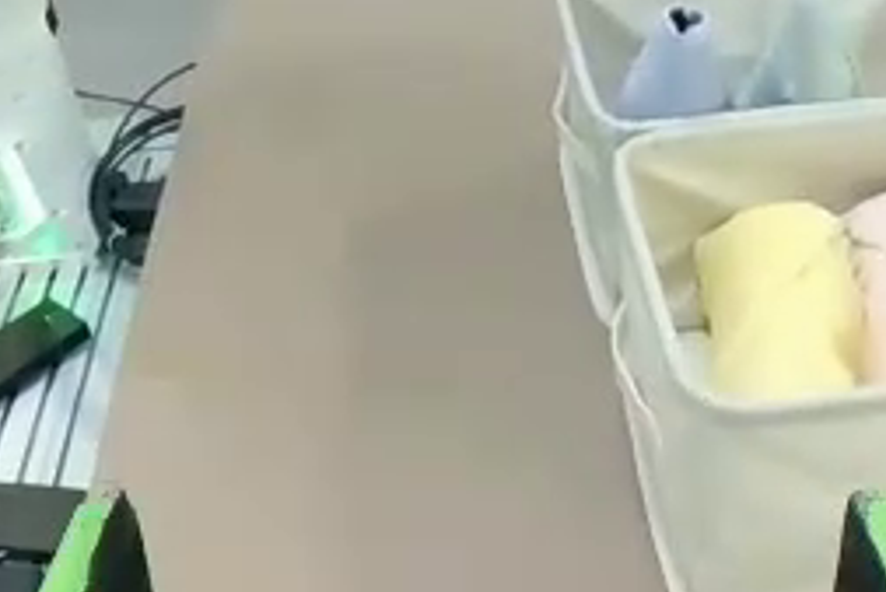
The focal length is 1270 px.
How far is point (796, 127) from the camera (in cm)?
66.7
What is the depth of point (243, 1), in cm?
118.0
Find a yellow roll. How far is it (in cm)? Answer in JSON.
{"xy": [782, 296], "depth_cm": 64.3}
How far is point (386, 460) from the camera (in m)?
0.684
